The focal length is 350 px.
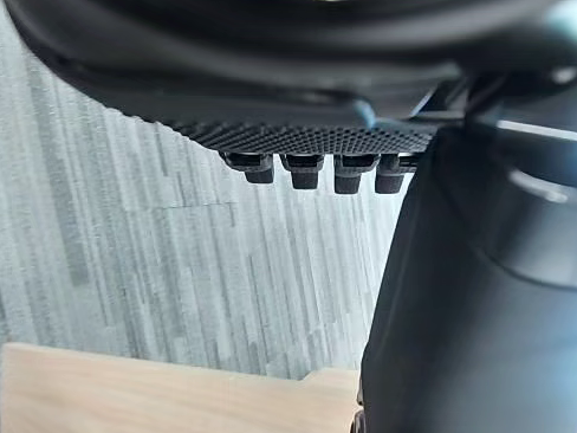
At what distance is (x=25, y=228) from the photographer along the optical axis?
651 millimetres

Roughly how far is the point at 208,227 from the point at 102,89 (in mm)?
915

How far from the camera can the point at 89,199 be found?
0.740m

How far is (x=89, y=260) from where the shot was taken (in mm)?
728

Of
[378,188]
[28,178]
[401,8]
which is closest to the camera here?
[401,8]

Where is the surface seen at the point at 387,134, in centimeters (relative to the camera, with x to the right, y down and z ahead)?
(1.8, -1.5, 6.2)

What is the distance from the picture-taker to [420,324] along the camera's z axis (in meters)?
0.059

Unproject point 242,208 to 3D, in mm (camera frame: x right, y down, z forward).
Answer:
(-131, -23, 1056)

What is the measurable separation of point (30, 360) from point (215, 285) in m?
0.499

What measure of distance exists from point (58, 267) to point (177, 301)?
0.858 ft

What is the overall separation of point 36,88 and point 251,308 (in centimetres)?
70.1

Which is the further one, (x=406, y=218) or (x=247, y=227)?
(x=247, y=227)

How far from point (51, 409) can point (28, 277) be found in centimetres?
30.0

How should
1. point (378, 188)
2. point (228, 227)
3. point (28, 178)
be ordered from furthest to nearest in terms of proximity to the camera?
1. point (228, 227)
2. point (28, 178)
3. point (378, 188)

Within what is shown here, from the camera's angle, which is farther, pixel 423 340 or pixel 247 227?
pixel 247 227

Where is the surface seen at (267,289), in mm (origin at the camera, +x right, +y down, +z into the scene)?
(-63, 227, 1110)

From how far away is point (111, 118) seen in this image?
0.785 metres

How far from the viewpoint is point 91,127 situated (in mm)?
753

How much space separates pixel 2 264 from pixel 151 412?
0.464m

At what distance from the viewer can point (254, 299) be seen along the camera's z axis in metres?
1.063

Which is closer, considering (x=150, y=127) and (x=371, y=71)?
(x=371, y=71)

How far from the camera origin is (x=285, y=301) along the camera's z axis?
1176mm

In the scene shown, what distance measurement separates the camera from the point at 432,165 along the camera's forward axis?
0.059 m
